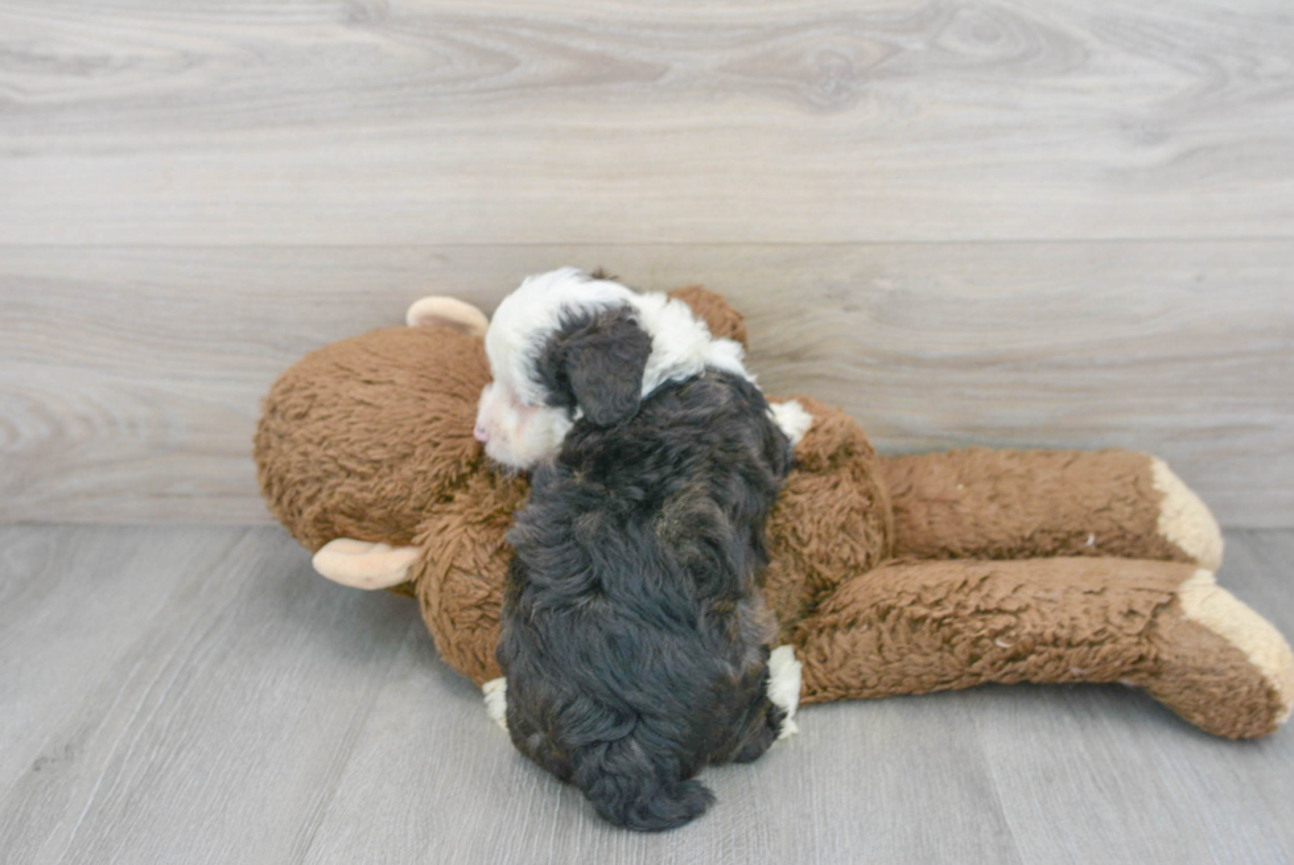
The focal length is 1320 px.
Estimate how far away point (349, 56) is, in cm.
70.0
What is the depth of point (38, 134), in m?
0.73
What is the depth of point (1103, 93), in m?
0.69
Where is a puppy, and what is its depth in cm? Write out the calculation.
Location: (631, 546)
Endpoints: (608, 280), (663, 827)
Span in pixels = √((663 − 608)² + (827 − 280)²) = 550 px
Actual span ≈ 25.0 cm
Distance = focal length × actual span ÷ span in pixels = 1320 × 25.0 ÷ 550 = 60.0 cm
